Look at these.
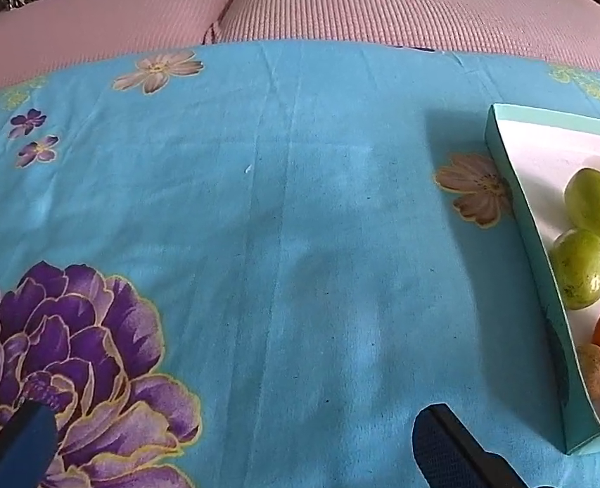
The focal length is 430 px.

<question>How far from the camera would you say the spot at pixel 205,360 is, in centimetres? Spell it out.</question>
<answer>nineteen centimetres</answer>
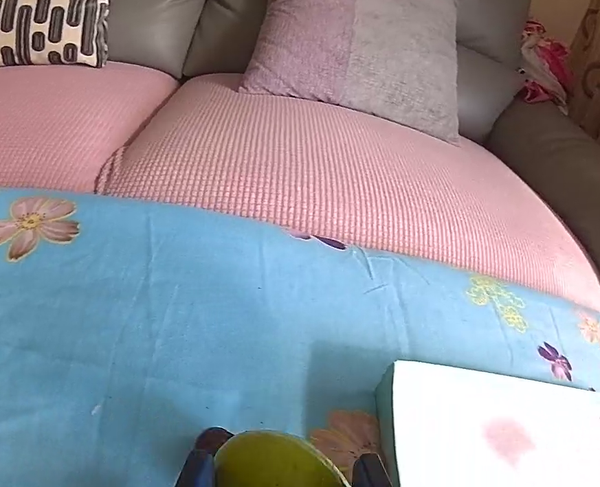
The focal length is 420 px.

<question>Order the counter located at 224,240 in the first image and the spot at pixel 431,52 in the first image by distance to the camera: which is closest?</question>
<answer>the counter located at 224,240 in the first image</answer>
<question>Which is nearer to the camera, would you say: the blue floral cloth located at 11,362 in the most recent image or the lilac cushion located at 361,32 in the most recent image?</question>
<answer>the blue floral cloth</answer>
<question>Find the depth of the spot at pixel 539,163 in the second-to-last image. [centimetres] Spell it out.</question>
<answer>twenty-eight centimetres</answer>
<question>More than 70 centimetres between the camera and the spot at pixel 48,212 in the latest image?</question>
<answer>no</answer>
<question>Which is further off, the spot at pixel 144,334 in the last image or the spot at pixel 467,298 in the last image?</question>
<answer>the spot at pixel 467,298 in the last image</answer>
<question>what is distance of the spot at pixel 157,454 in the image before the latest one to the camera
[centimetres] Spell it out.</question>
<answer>sixteen centimetres</answer>
